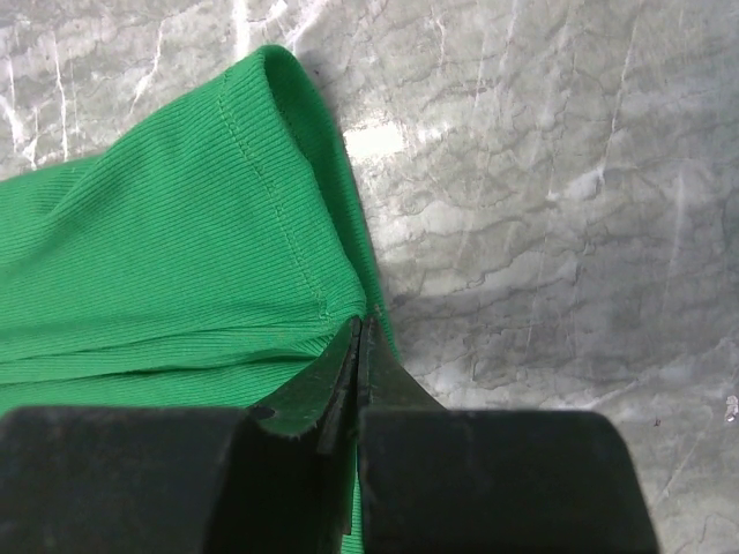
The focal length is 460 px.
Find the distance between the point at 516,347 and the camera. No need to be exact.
15 centimetres
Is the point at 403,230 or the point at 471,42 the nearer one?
The point at 471,42
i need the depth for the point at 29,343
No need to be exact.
21 centimetres
